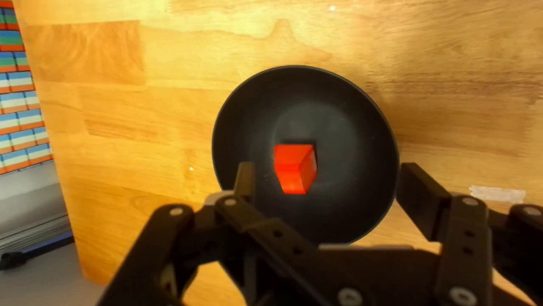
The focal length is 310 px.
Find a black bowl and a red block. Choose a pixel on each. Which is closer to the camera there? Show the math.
Black bowl: pixel (297, 105), depth ≈ 32.3 cm
Red block: pixel (295, 162), depth ≈ 27.8 cm
Comparison: 27.8 < 32.3
Closer: red block
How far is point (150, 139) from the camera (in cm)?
43.0
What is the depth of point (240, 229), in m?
0.098
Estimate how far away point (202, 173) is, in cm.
41.1
